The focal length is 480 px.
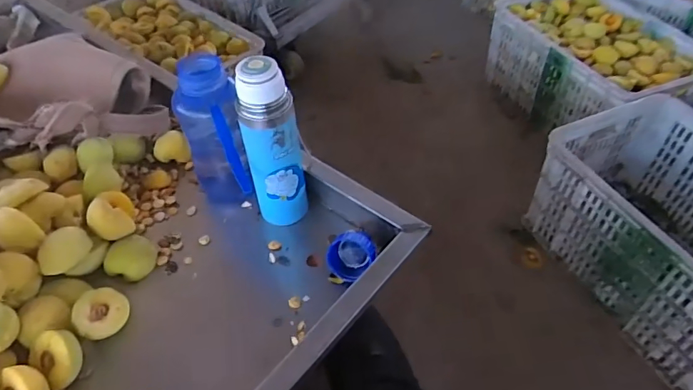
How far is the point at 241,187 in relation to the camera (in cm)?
70.0

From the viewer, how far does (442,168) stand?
1.206 m

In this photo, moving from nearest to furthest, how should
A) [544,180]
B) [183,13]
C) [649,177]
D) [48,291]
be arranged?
[48,291] → [544,180] → [649,177] → [183,13]

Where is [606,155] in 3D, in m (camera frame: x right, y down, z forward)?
(0.686, -0.105, 1.240)

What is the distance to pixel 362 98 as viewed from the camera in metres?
1.572

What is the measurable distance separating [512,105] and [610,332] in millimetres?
815

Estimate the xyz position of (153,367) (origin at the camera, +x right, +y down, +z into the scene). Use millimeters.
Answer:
(-217, 194, 553)

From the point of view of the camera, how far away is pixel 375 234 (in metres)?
0.666

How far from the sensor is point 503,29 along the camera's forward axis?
1.474 metres

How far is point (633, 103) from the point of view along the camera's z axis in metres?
1.141

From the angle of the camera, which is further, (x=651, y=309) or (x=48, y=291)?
(x=651, y=309)

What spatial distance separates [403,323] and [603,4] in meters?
1.244

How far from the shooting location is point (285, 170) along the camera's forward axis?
0.605 metres

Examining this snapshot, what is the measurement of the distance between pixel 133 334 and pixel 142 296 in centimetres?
4.8

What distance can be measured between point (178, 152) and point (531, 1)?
124.3 cm

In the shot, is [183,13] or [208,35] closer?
[208,35]

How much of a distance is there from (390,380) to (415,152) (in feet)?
2.457

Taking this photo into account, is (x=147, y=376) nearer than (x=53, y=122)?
Yes

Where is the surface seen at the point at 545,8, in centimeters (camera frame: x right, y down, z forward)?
(62.9, -58.8, 148.0)

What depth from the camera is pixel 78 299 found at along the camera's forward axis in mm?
588

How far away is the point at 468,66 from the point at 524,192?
52.6 centimetres

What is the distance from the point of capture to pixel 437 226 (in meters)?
1.094

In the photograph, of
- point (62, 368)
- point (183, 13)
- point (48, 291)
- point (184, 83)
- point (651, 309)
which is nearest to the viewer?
point (62, 368)
